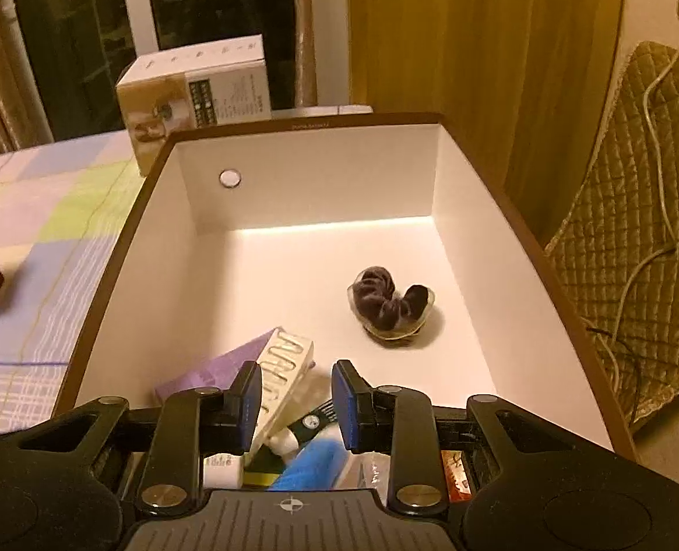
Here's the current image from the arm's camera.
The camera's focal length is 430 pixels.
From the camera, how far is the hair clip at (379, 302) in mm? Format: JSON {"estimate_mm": 318}
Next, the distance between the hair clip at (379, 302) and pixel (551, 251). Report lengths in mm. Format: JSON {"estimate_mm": 643}
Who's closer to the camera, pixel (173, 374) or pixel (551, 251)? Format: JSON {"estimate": "pixel (173, 374)"}
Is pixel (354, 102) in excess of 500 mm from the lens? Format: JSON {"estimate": true}
